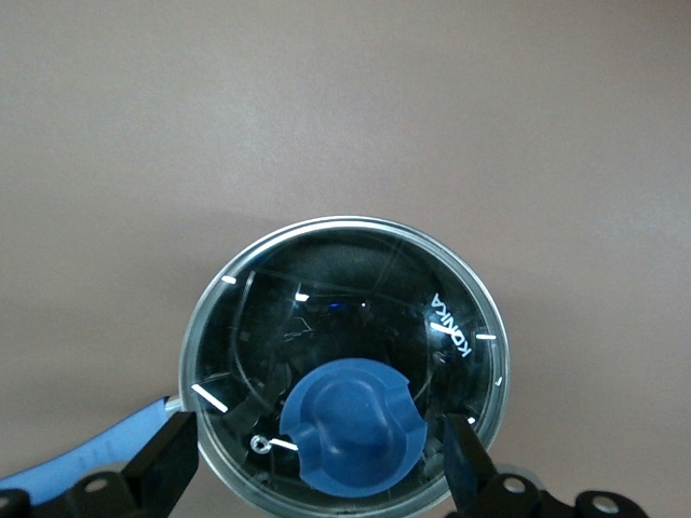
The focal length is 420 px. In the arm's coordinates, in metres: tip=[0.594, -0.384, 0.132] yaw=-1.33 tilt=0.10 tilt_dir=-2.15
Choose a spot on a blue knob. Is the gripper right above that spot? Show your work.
Blue knob: pixel (351, 426)
Spot straight below the gripper: (322, 410)
Offset right in the picture ≈ 0.013 m
Offset up in the picture ≈ -0.007 m
Picture right, in the arm's axes = (cos(yaw), sin(yaw)) = (cos(-1.33), sin(-1.33)) = (0.238, -0.971)
Picture up, in the arm's axes = (-sin(yaw), cos(yaw)) = (0.971, 0.238)
Move = offset right * picture right + offset up * picture up = 0.013 * (0.238, -0.971) + (-0.007) * (0.971, 0.238) = (-0.004, -0.014) m
Target = tip + move = (0.594, -0.384) + (-0.004, -0.014) = (0.590, -0.398) m
Distance to move = sqrt((-0.004)^2 + (-0.014)^2) = 0.015 m
Lined up (within 0.02 m)? 0.015 < 0.02, so yes
